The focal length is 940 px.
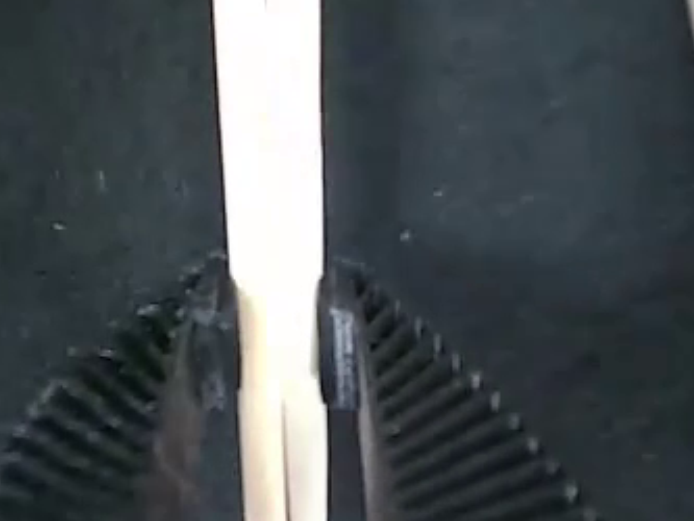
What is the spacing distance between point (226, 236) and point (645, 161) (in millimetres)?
64

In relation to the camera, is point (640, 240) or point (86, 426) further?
point (640, 240)

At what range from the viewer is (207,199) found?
142 mm

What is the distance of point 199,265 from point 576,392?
0.067 metres

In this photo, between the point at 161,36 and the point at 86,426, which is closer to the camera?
the point at 86,426

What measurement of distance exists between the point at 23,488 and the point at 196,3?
0.068 meters

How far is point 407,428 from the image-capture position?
0.103m

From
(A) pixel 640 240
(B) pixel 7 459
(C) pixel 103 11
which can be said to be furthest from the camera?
(A) pixel 640 240

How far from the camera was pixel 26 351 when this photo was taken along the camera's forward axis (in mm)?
153

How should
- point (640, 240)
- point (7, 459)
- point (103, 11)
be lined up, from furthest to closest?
point (640, 240)
point (103, 11)
point (7, 459)

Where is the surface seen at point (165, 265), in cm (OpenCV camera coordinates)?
(-2.8, 0.1, 14.7)

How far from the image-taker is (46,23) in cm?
12.8

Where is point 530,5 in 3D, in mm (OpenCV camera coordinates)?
(26, -36, 131)

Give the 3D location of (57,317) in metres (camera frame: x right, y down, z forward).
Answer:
(-0.046, 0.009, 0.151)

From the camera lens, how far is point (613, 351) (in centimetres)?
15.9

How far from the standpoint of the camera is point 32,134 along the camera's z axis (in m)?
0.136

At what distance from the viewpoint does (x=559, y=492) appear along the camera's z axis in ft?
0.305

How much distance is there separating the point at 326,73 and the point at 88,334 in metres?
0.057

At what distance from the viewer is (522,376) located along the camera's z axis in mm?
160

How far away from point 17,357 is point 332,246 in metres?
0.054

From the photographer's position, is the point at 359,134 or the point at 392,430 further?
the point at 359,134

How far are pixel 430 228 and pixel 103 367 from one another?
2.30 inches

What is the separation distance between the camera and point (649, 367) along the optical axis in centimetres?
16.1
